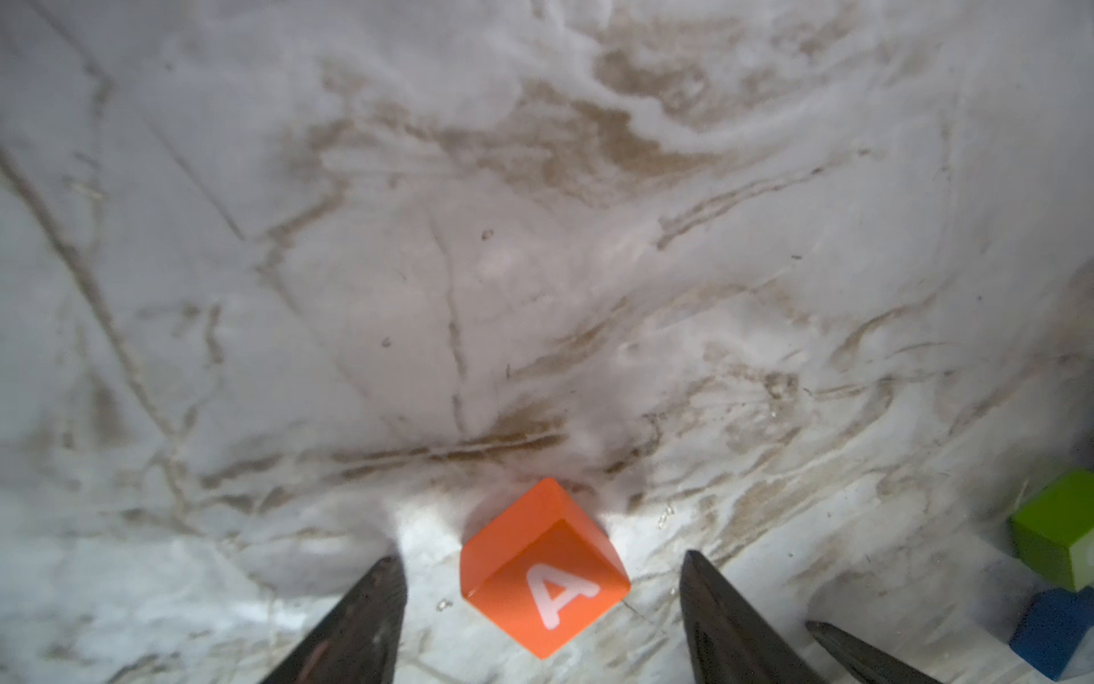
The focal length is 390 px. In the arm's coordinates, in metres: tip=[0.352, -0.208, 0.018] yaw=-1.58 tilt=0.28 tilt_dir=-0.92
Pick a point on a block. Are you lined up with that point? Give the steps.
Block: pixel (543, 571)
Where the gripper would land: (541, 573)
Gap right in the picture ≈ -0.001 m
Gap up in the picture ≈ 0.008 m
Picture right, in the arm's axes = (cos(yaw), sin(yaw)) = (cos(-1.58), sin(-1.58)) = (-0.009, -1.000)
Picture up, in the arm's axes = (-sin(yaw), cos(yaw)) = (1.000, -0.009)
Move = gap right * picture right + gap up * picture up = -0.001 * (-0.009, -1.000) + 0.008 * (1.000, -0.009) = (0.008, 0.001) m
Target = tip + move = (0.352, -0.208) + (0.008, 0.001) = (0.360, -0.207) m
Length of the move = sqrt(0.008^2 + 0.001^2) = 0.008 m
Lined up (within 0.02 m)? 0.008 < 0.02, so yes
